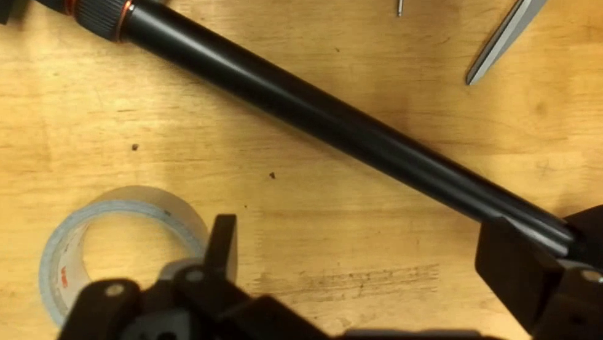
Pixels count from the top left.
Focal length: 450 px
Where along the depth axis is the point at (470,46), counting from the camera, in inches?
12.6 in
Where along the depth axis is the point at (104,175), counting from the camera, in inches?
11.3 in
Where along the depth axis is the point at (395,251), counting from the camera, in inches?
13.0 in
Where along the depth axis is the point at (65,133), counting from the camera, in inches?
11.0 in
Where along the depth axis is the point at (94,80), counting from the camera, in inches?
11.0 in
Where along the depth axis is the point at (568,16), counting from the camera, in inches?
13.0 in
